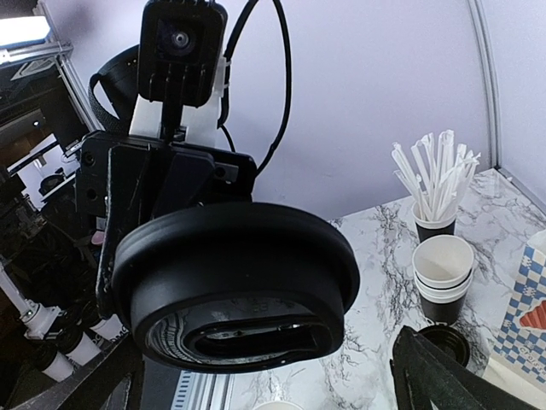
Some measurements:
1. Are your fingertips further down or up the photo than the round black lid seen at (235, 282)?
down
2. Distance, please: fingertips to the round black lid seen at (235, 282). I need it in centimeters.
4.1
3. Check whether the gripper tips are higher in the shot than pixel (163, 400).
yes
